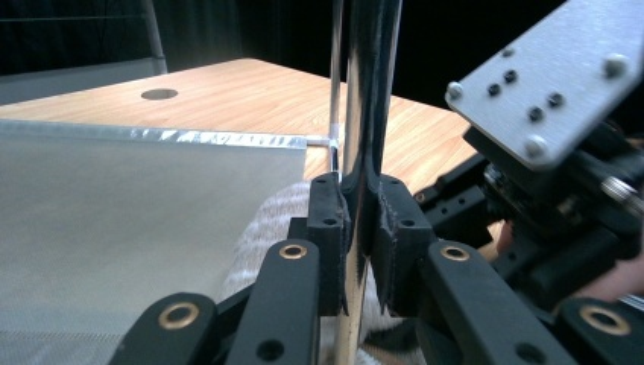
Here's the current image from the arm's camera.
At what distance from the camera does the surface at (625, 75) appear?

4.0 in.

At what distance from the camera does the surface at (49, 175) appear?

11.4 in.

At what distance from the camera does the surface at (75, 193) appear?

10.7 in.

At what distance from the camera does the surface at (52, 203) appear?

10.2 in.

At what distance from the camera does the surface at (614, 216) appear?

5.2 in.

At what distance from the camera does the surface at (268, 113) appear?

17.4 in.

